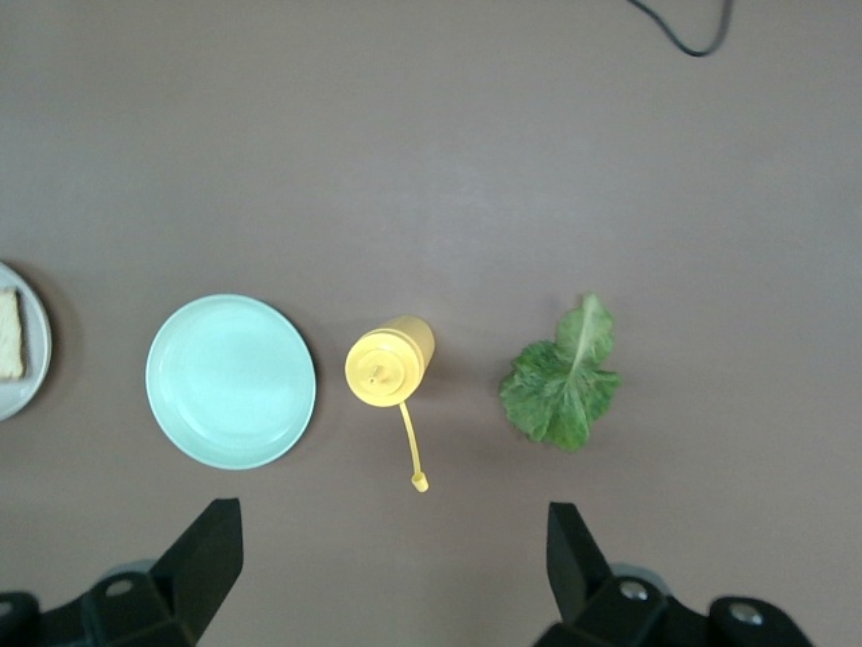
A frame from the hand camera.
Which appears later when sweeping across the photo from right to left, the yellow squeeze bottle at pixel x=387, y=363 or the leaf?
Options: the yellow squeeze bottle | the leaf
the yellow squeeze bottle
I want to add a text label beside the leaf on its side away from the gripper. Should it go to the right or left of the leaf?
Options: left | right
right
